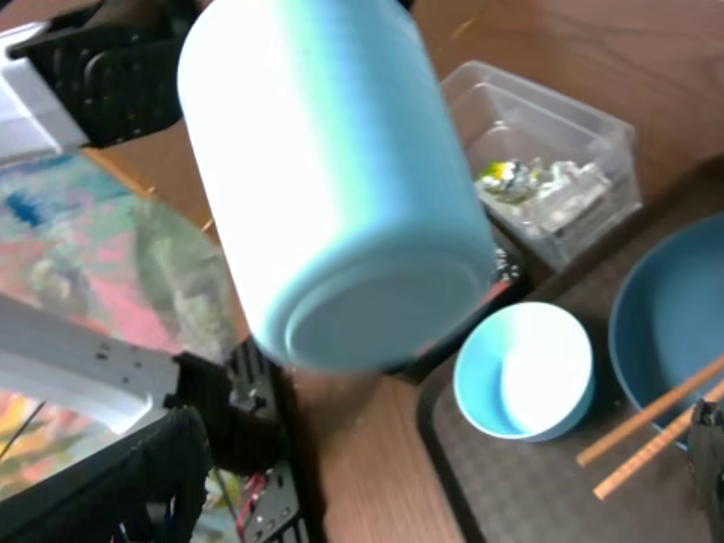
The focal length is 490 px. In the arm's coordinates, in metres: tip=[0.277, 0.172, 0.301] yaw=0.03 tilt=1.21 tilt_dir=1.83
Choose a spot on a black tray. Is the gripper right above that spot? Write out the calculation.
Black tray: at (518, 484)
Spot straight below the gripper: below the picture
Error right in the picture ≈ -0.109 m
Error up in the picture ≈ 0.093 m
Picture right, in the arm's axes = (cos(yaw), sin(yaw)) = (cos(0.03), sin(0.03)) = (1.000, 0.030)
Picture up, in the arm's axes = (-sin(yaw), cos(yaw)) = (-0.030, 1.000)
Move = error right × picture right + error up × picture up = -0.109 × (1.000, 0.030) + 0.093 × (-0.030, 1.000) = (-0.112, 0.090) m
New position = tip + move = (0.277, 0.172) + (-0.112, 0.090) = (0.165, 0.262) m
Length of the move = √((-0.112)² + 0.090²) = 0.144 m
Lined up (within 0.02 m)? 0.144 ≥ 0.02, so no
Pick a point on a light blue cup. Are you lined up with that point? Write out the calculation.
Light blue cup: at (524, 364)
Spot straight below the gripper: below the picture
Error right in the picture ≈ -0.090 m
Error up in the picture ≈ 0.197 m
Picture right, in the arm's axes = (cos(yaw), sin(yaw)) = (cos(0.03), sin(0.03)) = (1.000, 0.030)
Picture up, in the arm's axes = (-sin(yaw), cos(yaw)) = (-0.030, 1.000)
Move = error right × picture right + error up × picture up = -0.090 × (1.000, 0.030) + 0.197 × (-0.030, 1.000) = (-0.096, 0.194) m
New position = tip + move = (0.277, 0.172) + (-0.096, 0.194) = (0.181, 0.366) m
Length of the move = √((-0.096)² + 0.194²) = 0.216 m
Lined up (within 0.02 m)? 0.216 ≥ 0.02, so no
